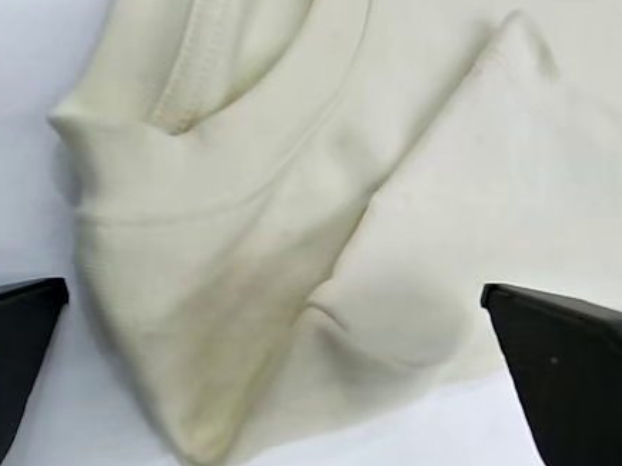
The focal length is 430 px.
Camera-to-spot at column 92, row 433 range?
93 mm
Camera-to-spot at column 294, row 204 range?
101 mm
Camera-to-spot at column 119, row 445 range?
94 mm
Camera-to-spot at column 323, row 292 range?
101 mm
Camera-to-spot at column 47, row 433 range?
89 mm
Camera-to-spot at column 210, row 254 range?
91 mm
Depth to the spot at column 528, row 371, please.
84 mm
